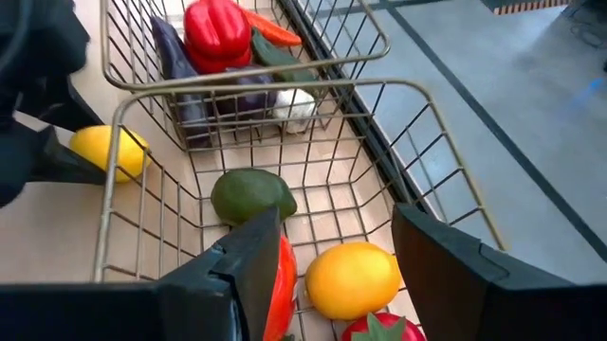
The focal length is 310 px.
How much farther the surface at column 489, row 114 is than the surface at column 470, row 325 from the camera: 5.4 ft.
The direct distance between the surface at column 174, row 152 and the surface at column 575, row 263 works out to 5.5 ft.
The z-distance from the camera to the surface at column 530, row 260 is 4.2 ft.
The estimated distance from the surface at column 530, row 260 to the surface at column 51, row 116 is 5.3 ft.
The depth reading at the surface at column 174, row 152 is 1.1 ft.
